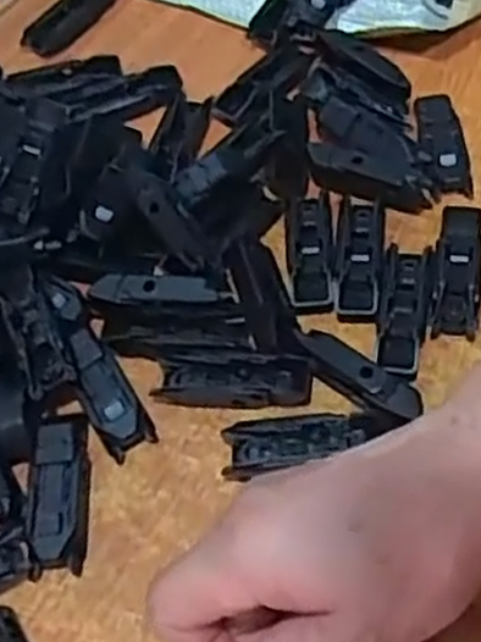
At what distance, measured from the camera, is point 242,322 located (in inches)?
16.22

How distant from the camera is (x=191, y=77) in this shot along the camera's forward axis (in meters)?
0.522

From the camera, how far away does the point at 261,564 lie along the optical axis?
280 millimetres

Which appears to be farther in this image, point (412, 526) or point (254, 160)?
point (254, 160)

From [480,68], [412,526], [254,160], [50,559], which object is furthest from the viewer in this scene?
[480,68]

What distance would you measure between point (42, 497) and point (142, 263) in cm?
12.0

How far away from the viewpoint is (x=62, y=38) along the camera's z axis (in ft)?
1.771

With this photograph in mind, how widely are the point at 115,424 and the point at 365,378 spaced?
0.106 m

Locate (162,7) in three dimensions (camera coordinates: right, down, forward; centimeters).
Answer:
(-4.7, -19.1, 54.6)

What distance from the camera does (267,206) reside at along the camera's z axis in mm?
441

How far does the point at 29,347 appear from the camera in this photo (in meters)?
0.402

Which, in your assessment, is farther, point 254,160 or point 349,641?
point 254,160

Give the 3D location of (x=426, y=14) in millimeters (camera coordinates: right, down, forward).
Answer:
(107, -177, 503)

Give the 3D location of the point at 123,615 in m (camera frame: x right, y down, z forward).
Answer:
(-0.043, 0.111, 0.362)

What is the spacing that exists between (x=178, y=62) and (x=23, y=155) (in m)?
0.125

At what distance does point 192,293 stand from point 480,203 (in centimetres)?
14.9

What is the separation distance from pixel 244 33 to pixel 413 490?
0.327 meters

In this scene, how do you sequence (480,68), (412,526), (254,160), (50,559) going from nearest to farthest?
(412,526)
(50,559)
(254,160)
(480,68)

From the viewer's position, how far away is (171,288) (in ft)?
1.345

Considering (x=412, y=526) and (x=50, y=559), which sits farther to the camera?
(x=50, y=559)

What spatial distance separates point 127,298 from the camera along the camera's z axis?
416 mm

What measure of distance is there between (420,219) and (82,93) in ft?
0.661

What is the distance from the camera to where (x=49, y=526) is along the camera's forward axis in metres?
0.373
